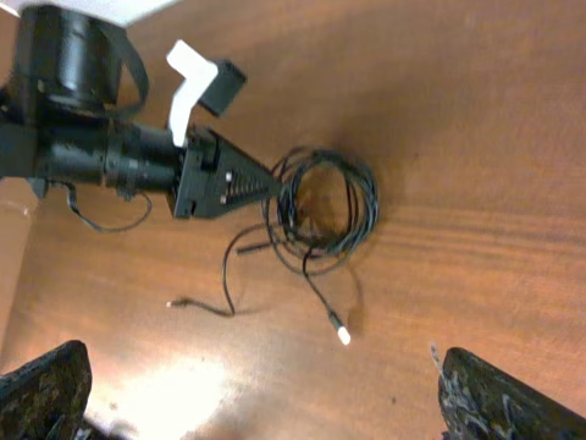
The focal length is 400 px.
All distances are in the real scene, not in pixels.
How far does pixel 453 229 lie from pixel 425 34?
208mm

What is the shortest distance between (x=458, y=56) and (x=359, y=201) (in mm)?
167

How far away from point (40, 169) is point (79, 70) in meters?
0.08

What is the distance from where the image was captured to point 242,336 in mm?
460

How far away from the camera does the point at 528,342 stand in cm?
30.6

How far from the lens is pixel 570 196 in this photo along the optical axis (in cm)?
31.2

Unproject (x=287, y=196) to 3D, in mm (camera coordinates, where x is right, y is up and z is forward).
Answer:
(-7, 27, 451)

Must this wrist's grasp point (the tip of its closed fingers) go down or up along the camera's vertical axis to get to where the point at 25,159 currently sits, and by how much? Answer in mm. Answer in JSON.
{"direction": "up", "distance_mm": 75}

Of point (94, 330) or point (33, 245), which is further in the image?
point (33, 245)

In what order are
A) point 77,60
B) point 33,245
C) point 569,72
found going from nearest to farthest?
point 77,60, point 569,72, point 33,245

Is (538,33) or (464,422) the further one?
(538,33)

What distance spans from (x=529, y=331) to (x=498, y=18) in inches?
10.99

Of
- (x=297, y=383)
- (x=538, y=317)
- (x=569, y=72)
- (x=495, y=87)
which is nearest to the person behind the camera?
(x=538, y=317)

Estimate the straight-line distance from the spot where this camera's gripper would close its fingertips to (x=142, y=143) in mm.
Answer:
261

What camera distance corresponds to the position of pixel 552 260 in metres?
0.31

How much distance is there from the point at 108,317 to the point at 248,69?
17.55 inches

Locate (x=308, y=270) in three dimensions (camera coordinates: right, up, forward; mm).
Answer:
(16, -55, 430)

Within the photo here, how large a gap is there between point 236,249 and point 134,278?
214 mm

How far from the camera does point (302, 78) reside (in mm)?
499

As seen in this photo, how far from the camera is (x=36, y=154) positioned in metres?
0.26

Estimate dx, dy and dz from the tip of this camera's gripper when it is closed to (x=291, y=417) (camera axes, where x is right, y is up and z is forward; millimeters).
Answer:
(4, -166, 308)

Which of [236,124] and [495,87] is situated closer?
[495,87]

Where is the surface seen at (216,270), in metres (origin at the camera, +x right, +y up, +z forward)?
(-0.099, -0.065, 0.507)

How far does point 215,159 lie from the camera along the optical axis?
1.066 feet

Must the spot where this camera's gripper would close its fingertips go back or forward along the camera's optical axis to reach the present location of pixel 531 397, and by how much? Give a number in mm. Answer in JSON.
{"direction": "back", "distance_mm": 24}

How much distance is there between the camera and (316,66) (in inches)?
19.30

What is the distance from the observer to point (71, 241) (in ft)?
2.46
